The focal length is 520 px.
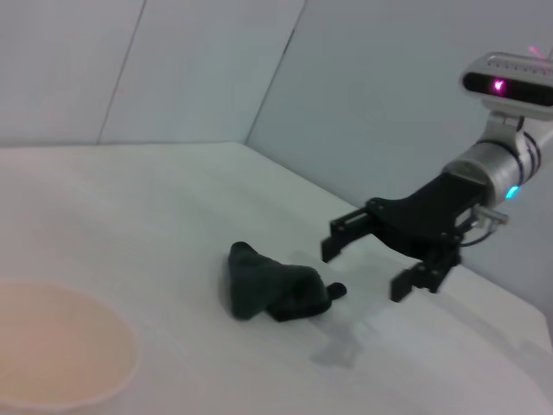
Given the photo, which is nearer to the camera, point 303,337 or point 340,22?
point 303,337

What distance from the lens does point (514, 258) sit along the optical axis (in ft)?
2.803

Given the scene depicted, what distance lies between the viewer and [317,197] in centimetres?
87.3

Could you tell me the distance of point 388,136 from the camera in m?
0.907

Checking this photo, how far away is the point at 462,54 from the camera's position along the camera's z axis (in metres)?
0.839

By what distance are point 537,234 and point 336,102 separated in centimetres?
39.2

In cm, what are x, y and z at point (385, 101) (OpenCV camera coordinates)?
(19.6, -18.4, 89.8)

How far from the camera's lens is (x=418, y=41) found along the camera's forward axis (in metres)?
0.861

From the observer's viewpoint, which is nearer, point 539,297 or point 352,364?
point 352,364

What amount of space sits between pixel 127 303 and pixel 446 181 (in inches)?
11.13

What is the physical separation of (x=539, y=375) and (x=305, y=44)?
63.5cm

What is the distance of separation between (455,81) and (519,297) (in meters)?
0.364

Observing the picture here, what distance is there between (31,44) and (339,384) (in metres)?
0.409

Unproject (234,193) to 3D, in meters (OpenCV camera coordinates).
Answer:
(-0.048, -0.022, 0.703)

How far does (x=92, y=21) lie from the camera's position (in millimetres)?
541

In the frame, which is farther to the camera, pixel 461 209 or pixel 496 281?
pixel 496 281

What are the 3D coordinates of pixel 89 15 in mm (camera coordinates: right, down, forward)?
(-182, -195, 533)

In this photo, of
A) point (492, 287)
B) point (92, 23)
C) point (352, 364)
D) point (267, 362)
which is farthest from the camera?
point (492, 287)

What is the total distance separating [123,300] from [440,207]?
0.256 metres

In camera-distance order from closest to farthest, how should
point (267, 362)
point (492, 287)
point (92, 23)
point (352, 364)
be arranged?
point (267, 362)
point (352, 364)
point (92, 23)
point (492, 287)

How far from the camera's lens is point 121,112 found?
65.3 cm

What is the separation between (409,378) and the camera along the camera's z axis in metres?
0.457

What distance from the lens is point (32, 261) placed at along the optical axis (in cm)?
37.3
